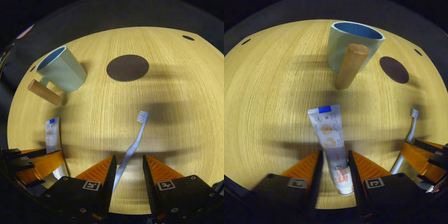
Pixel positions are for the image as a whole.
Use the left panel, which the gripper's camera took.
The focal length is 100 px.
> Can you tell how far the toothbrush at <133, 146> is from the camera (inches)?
roughly 5.2 in
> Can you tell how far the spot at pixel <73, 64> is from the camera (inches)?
roughly 6.0 in
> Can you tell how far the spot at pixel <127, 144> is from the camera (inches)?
roughly 5.4 in
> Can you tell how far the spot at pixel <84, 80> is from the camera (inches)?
roughly 7.7 in
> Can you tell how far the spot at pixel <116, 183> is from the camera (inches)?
roughly 4.7 in
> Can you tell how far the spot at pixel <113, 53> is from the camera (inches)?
roughly 8.5 in
